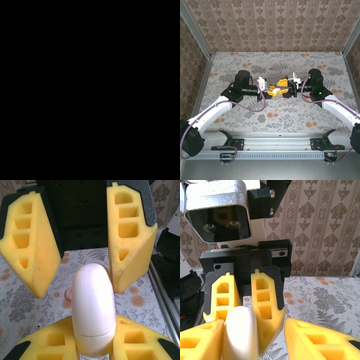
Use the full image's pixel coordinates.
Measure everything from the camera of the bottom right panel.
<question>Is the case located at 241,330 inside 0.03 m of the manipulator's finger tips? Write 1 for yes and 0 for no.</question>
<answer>1</answer>
